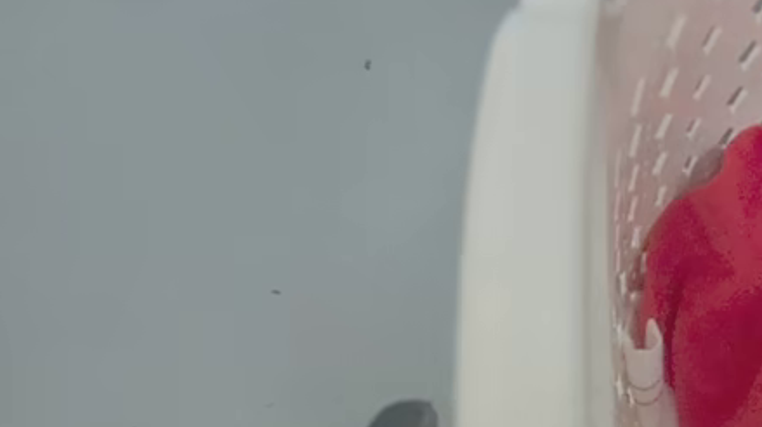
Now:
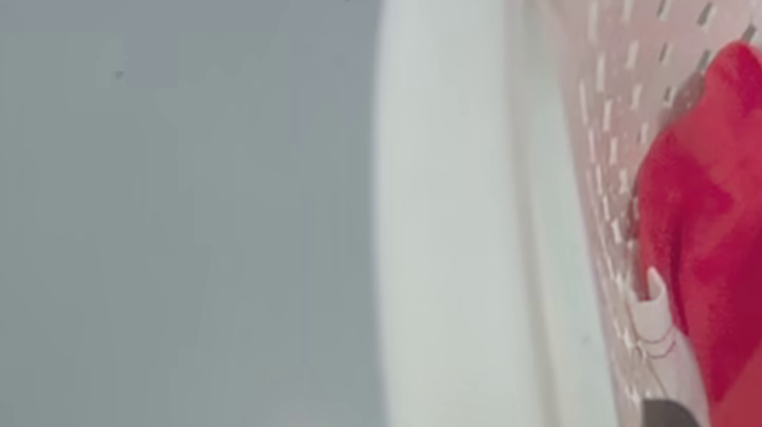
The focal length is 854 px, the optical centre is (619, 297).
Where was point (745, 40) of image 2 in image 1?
out of view
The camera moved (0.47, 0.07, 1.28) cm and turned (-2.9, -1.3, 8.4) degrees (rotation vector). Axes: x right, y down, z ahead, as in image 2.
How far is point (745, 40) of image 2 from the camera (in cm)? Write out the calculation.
Match in image 1: out of view, so can't triangulate
Depth ≈ 17.6 cm
